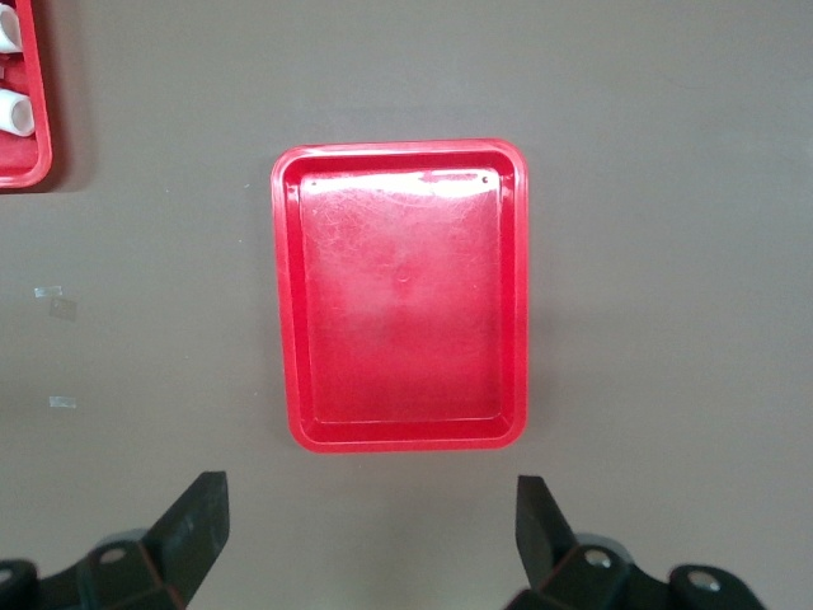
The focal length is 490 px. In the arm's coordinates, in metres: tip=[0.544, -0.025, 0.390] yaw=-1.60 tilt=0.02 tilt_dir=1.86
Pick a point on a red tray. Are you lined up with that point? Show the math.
Red tray: pixel (402, 235)
Where the gripper would land: (404, 317)
Gap right in the picture ≈ -0.001 m
Gap up in the picture ≈ 0.090 m
Picture right, in the arm's axes = (cos(yaw), sin(yaw)) = (cos(-1.60), sin(-1.60)) = (-0.029, -1.000)
Picture up, in the arm's axes = (-sin(yaw), cos(yaw)) = (1.000, -0.029)
Move = gap right × picture right + gap up × picture up = -0.001 × (-0.029, -1.000) + 0.090 × (1.000, -0.029) = (0.090, -0.002) m
Goal = tip + move = (0.544, -0.025) + (0.090, -0.002) = (0.634, -0.027) m
Length of the move = √(0.090² + (-0.002)²) = 0.090 m
Lined up (within 0.02 m)? 0.090 ≥ 0.02, so no
